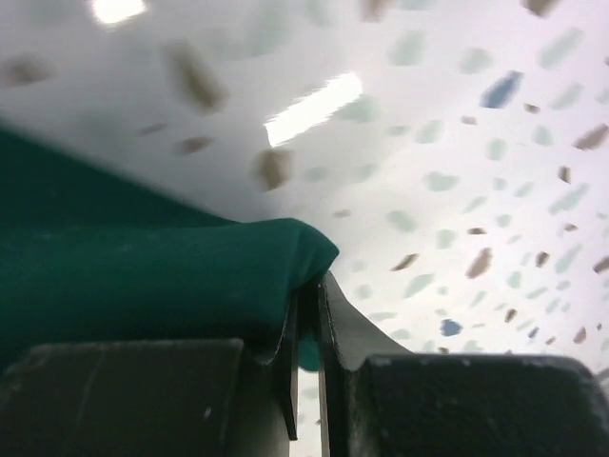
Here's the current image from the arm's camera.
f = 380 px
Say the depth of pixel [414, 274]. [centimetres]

roughly 21.7 centimetres

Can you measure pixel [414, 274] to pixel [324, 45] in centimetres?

roughly 13.4 centimetres

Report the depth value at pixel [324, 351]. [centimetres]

roughly 7.5 centimetres

